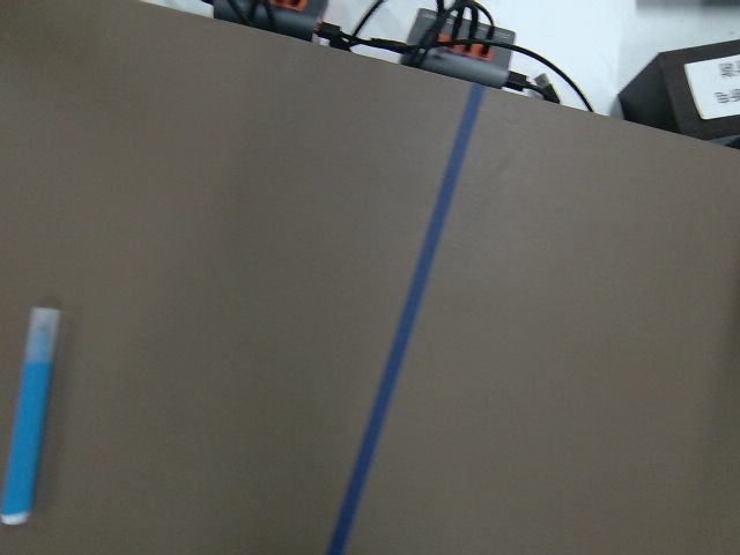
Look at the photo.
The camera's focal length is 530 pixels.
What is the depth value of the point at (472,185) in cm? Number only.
37.5

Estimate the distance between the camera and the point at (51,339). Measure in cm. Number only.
34.9

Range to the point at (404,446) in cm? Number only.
34.8

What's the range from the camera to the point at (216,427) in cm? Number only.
34.5

